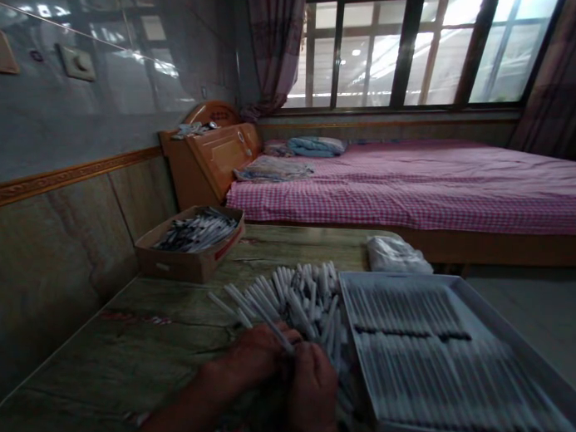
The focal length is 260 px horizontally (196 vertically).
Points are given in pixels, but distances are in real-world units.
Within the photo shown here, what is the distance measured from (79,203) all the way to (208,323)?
491 mm

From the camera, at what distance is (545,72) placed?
85.19 inches

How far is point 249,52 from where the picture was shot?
2.076 meters

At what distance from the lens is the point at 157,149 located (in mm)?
933

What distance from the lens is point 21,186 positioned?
46.9cm

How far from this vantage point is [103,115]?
643 millimetres

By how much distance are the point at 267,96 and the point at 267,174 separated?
1487 millimetres

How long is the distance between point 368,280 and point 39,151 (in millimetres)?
792

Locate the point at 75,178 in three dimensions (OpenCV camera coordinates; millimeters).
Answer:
(-517, -121, 586)

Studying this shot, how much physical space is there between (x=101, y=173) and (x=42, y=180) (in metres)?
0.169

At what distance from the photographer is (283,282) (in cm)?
60.4

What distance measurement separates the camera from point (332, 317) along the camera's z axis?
501mm

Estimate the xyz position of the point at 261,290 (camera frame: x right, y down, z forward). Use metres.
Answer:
(-0.060, 0.204, 0.585)

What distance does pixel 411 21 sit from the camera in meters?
1.906

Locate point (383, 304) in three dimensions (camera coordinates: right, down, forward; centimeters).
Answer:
(18.2, 22.2, 56.1)

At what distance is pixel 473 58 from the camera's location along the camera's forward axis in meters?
2.274
